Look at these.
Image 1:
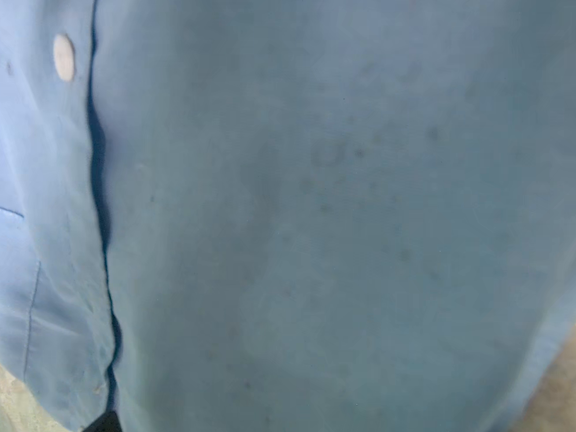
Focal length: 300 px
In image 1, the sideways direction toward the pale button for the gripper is left.
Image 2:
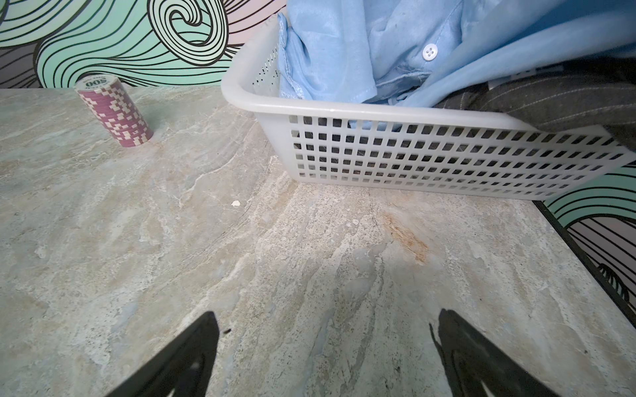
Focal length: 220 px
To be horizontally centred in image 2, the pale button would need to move left.
